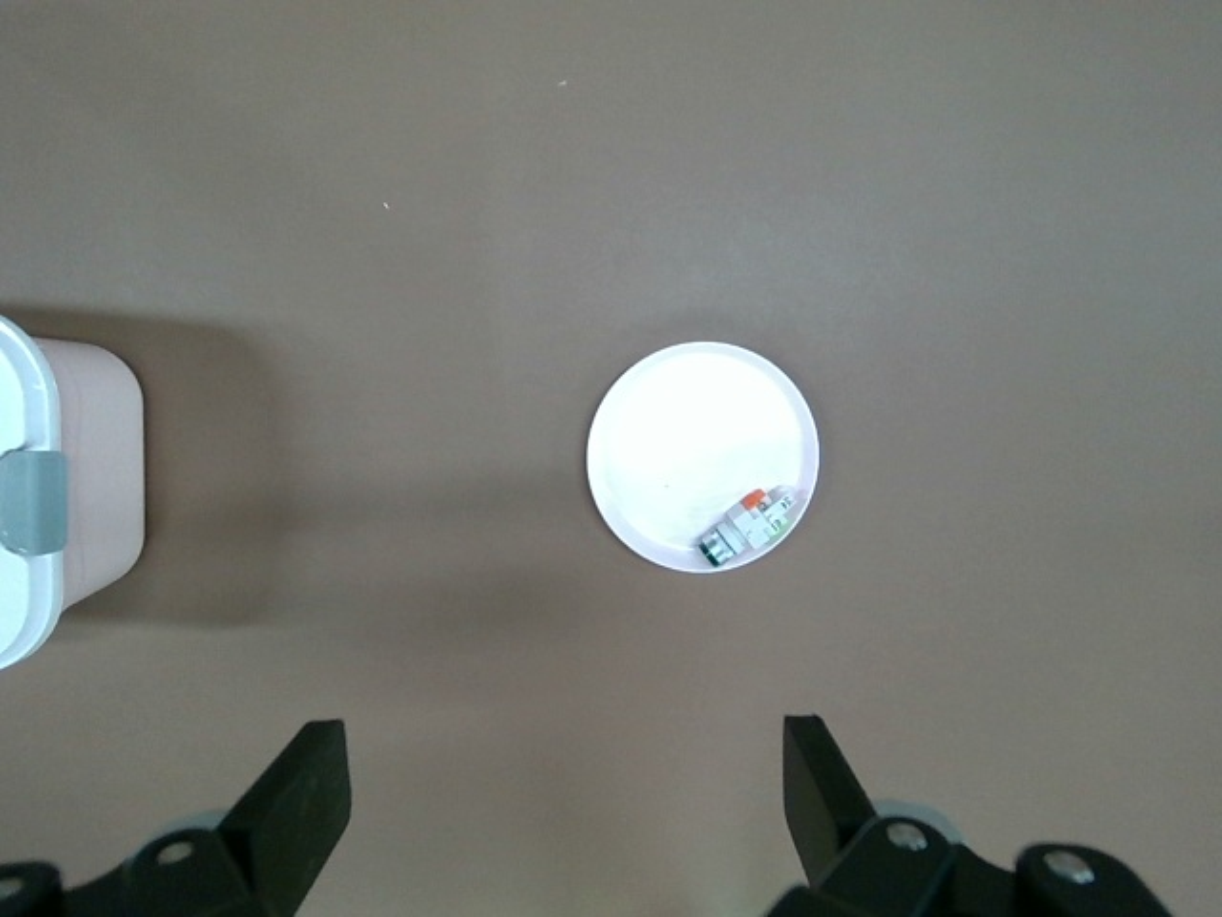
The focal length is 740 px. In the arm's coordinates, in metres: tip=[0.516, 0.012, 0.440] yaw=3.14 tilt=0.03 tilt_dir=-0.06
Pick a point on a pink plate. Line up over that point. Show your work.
Pink plate: at (703, 457)
Going straight down, the gripper lands at: (611, 473)
Error right in the picture ≈ 0.075 m
Error up in the picture ≈ 0.011 m
Picture right, in the arm's axes = (cos(yaw), sin(yaw)) = (cos(3.14), sin(3.14)) = (-1.000, 0.002)
Picture up, in the arm's axes = (-sin(yaw), cos(yaw)) = (-0.002, -1.000)
Move = error right × picture right + error up × picture up = 0.075 × (-1.000, 0.002) + 0.011 × (-0.002, -1.000) = (-0.075, -0.011) m
New position = tip + move = (0.516, 0.012) + (-0.075, -0.011) = (0.441, 0.001) m
Distance to move = √((-0.075)² + (-0.011)²) = 0.076 m
Lined up before moving (within 0.02 m)? 0.076 ≥ 0.02, so no
